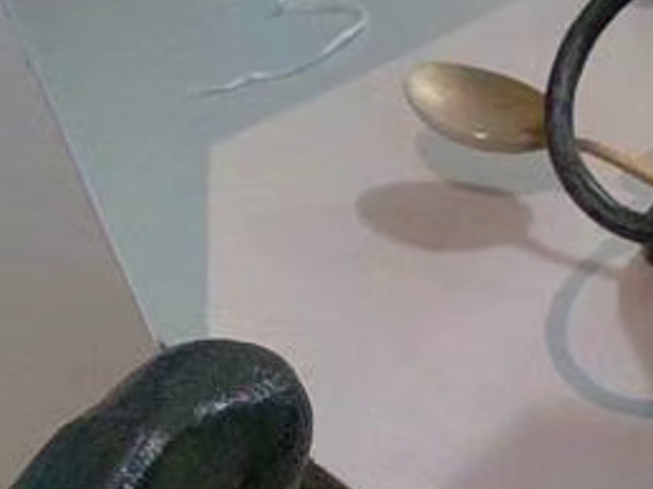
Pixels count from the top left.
Give me the range from the camera to the surface at <560, 175>.
A: 0.431 meters B: 0.205 meters C: 0.297 meters

B

How much depth separates the surface at <618, 447> from the surface at <432, 89>?
A: 0.108 meters B: 0.061 meters

A

At what distance from the camera does the surface at <407, 157> appear?
A: 0.185 meters B: 0.375 meters

B

What's the z-distance of the surface at <233, 268> from the camera?
A: 0.165 meters B: 0.339 meters

B

Tell me the distance between the camera and the surface at <66, 336>.
A: 0.227 meters B: 1.152 meters C: 0.390 meters D: 0.670 meters

A

Can you tell how far the surface at <271, 432> is from the camera?
A: 0.092 meters B: 0.050 meters

A

Distance from the surface at <233, 268> to the surface at <271, 432>?
A: 0.070 meters B: 0.467 meters C: 0.248 meters D: 0.132 meters

C

